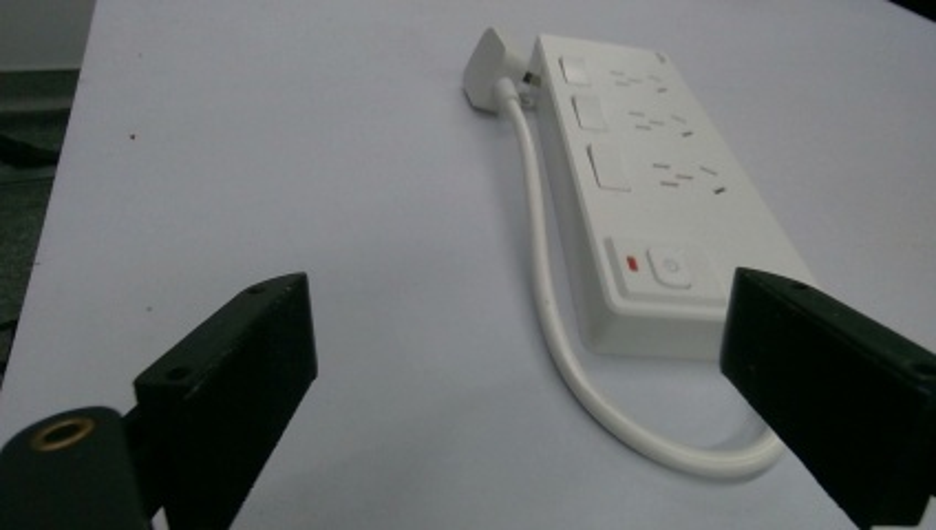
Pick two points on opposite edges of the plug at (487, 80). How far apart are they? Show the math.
Real size ~ 3.6 cm
Opposite edges: (473, 105), (510, 45)
Size in the image = sqrt((510 - 473)**2 + (105 - 45)**2) = 70 px
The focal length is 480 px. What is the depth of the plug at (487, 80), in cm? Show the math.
Distance from the camera = focal length * real size / size in the image = 480 * 3.6 / 70 = 24.7 cm
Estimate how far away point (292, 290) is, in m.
0.089
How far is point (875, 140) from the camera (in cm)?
31.9
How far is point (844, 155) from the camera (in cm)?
29.6
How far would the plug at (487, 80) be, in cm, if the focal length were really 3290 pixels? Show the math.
Distance from the camera = focal length * real size / size in the image = 3290 * 3.6 / 70 = 169.2 cm
